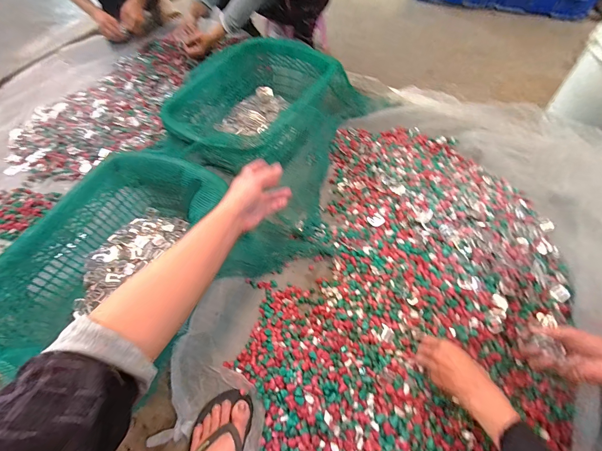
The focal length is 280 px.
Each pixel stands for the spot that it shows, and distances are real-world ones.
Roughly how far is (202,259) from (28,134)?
117.6 centimetres

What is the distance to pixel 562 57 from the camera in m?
1.255

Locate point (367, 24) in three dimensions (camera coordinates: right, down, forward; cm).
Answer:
(37.3, -112.3, 158.9)

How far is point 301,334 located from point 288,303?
0.244ft

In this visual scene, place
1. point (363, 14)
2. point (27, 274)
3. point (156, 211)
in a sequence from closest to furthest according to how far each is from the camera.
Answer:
1. point (27, 274)
2. point (156, 211)
3. point (363, 14)

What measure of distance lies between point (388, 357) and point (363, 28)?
1692 mm

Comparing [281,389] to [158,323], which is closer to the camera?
[158,323]

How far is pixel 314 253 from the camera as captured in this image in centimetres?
68.0

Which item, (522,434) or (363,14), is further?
(363,14)

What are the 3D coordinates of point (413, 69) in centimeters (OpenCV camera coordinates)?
(54.3, -75.2, 136.8)

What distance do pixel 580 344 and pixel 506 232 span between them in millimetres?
259

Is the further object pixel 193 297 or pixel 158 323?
pixel 193 297

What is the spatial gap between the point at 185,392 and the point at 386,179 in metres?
0.648

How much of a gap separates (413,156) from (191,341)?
27.38 inches

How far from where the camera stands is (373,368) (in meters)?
0.534

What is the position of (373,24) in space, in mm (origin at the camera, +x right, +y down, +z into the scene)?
(405, -1127, 1590)

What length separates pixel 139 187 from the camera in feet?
2.490

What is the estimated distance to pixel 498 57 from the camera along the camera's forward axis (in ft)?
4.402

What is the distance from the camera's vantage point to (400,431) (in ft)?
1.578

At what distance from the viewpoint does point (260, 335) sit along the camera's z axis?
577mm

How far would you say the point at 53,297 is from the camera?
62.7cm

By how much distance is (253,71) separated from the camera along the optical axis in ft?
3.308

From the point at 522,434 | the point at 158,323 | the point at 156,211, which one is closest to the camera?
the point at 158,323
